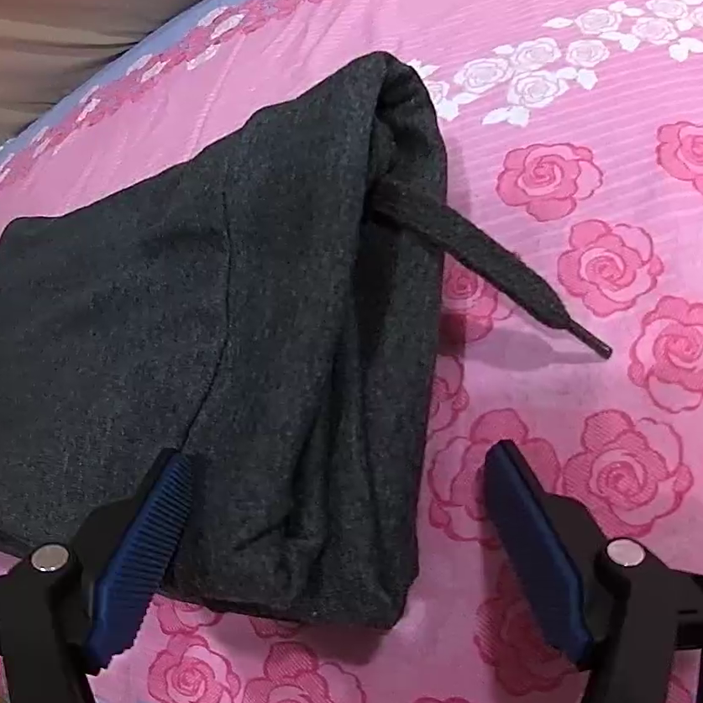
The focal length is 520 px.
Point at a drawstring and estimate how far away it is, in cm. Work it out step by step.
Position in the image: (446, 229)
Opposite edges: (373, 185), (569, 313)
Size in the image = √((569 − 373)² + (313 − 185)²) = 234 px
Actual size ≈ 6.4 cm
Depth = focal length × actual size ÷ size in the image = 520 × 6.4 ÷ 234 = 14.2 cm
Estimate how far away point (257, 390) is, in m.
0.126
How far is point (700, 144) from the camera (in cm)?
13.6
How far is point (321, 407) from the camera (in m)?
0.119
